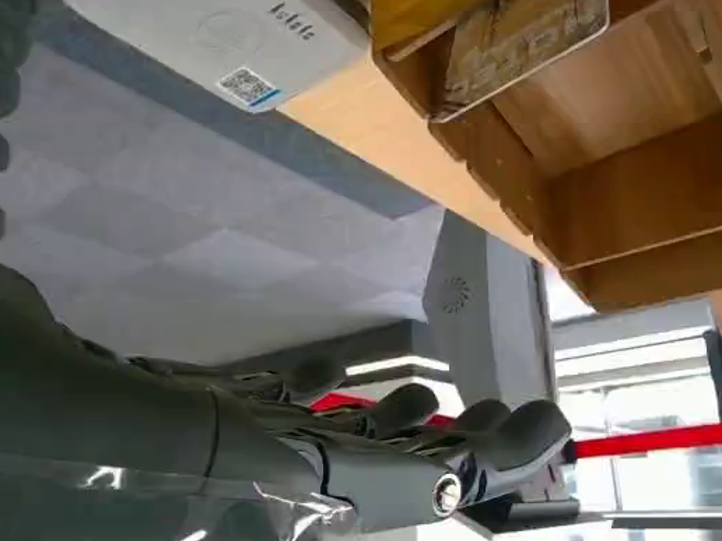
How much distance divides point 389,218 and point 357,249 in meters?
0.331

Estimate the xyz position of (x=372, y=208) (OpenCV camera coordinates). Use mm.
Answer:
(48, -221, 2167)

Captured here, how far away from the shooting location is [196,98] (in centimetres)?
159.3

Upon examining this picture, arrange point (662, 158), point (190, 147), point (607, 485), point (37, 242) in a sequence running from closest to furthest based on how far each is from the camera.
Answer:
point (662, 158), point (190, 147), point (37, 242), point (607, 485)

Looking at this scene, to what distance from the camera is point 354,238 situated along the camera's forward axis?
2420 millimetres

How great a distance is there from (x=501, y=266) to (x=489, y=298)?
0.132m

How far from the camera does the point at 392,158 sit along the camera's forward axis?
42.3 centimetres

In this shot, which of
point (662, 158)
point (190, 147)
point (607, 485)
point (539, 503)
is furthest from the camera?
point (607, 485)

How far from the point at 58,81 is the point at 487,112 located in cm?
156.2

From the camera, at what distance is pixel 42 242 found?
8.137 feet

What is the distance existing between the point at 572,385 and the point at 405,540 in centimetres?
138.2

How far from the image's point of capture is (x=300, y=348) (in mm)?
3943

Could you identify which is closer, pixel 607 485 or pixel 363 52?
pixel 363 52

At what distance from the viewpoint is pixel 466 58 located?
0.614 ft

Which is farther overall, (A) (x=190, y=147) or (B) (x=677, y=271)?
(A) (x=190, y=147)

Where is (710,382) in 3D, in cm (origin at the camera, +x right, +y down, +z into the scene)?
(196.7, 63.2, 324.9)

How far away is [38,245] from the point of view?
8.264ft

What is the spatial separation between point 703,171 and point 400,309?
3048 mm

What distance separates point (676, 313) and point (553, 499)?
246.7 centimetres

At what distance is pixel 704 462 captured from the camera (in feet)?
10.268

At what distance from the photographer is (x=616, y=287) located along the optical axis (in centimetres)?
29.2

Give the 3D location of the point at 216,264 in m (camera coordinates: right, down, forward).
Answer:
(-0.621, -0.026, 2.693)

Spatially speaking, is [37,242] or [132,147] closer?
[132,147]
